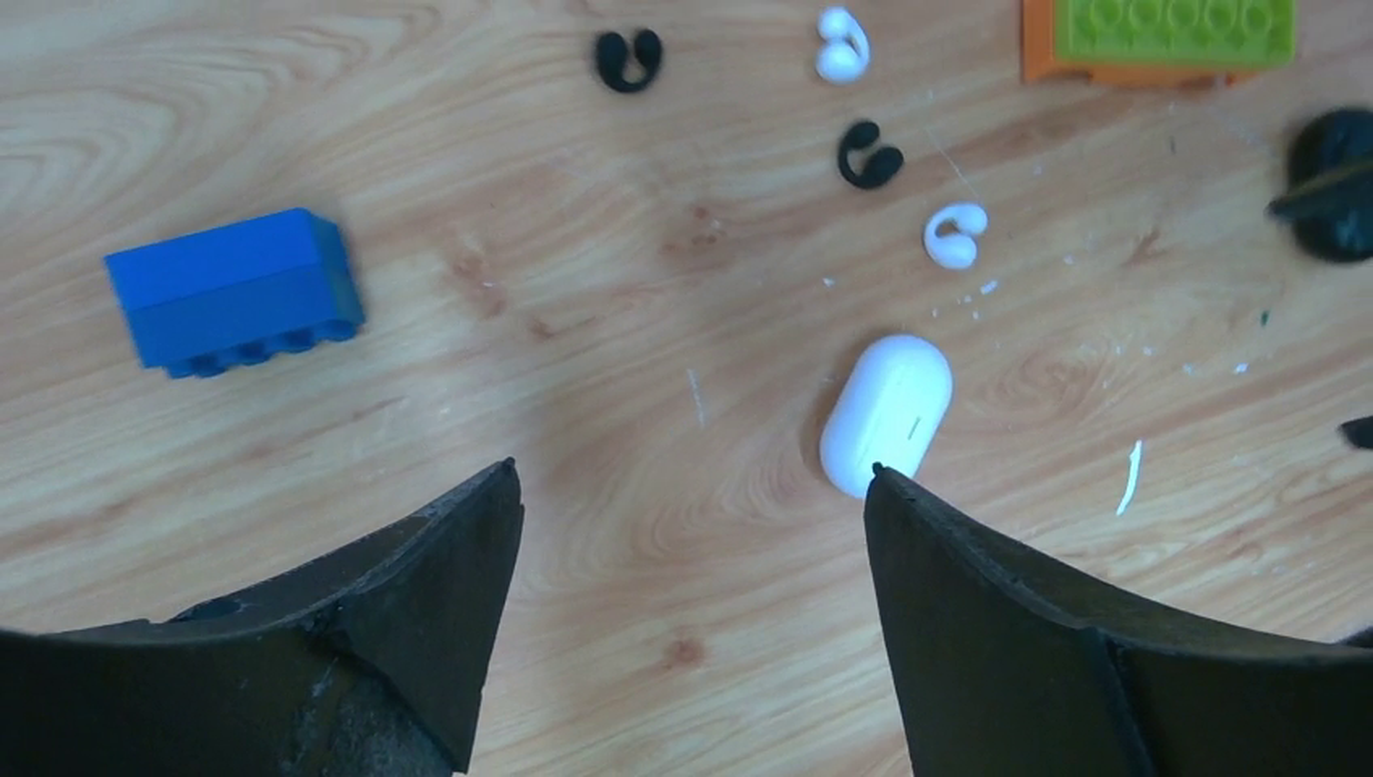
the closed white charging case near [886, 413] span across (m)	0.04
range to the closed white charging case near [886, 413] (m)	0.27
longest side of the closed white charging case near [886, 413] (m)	0.07
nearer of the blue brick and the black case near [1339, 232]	blue brick
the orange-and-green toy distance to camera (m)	0.27
